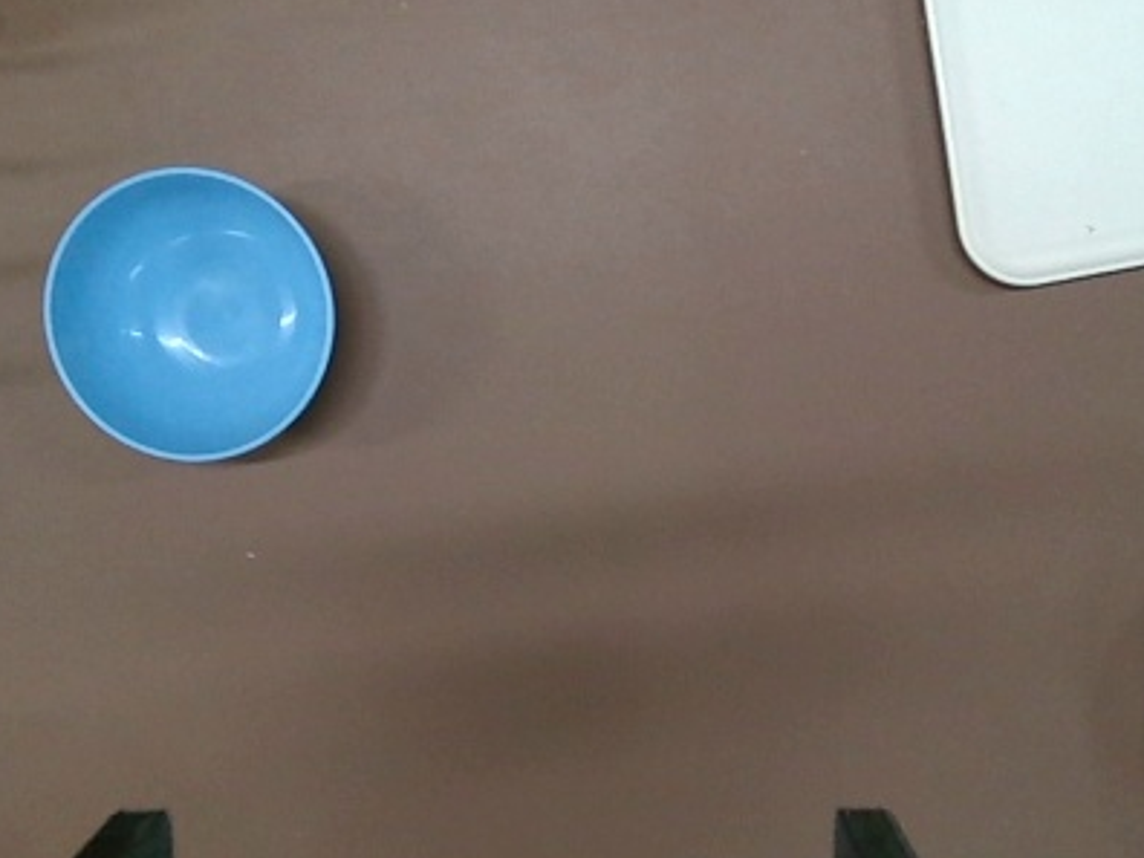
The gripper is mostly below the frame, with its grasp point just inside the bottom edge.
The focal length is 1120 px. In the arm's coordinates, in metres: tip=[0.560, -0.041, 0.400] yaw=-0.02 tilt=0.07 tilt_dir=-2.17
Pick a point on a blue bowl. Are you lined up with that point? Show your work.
Blue bowl: pixel (186, 296)
Spot straight below the gripper: (586, 420)
Error right in the picture ~ -0.195 m
Error up in the picture ~ 0.067 m
Picture right, in the arm's axes = (cos(yaw), sin(yaw)) = (cos(-0.02), sin(-0.02)) = (1.000, -0.020)
Picture up, in the arm's axes = (-sin(yaw), cos(yaw)) = (0.020, 1.000)
Move = error right * picture right + error up * picture up = -0.195 * (1.000, -0.020) + 0.067 * (0.020, 1.000) = (-0.194, 0.071) m
Goal = tip + move = (0.560, -0.041) + (-0.194, 0.071) = (0.366, 0.030) m
Distance to move = sqrt((-0.194)**2 + 0.071**2) = 0.207 m
Lined up (within 0.02 m)? 0.207 >= 0.02, so no
